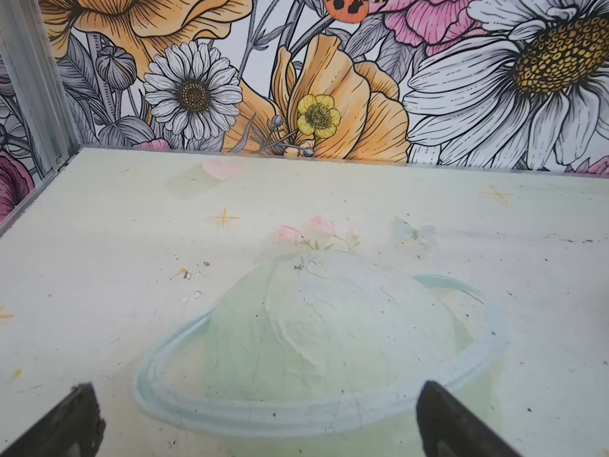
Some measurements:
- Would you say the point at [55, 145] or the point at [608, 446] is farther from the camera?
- the point at [55, 145]
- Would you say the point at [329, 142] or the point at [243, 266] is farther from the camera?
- the point at [329, 142]
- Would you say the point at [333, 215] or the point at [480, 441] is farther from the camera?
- the point at [333, 215]
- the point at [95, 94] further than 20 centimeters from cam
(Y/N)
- Y
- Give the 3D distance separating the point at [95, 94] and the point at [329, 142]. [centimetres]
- 32.9 centimeters
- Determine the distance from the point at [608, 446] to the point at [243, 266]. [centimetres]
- 25.7 centimeters
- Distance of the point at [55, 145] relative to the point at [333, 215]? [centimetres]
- 39.3 centimeters
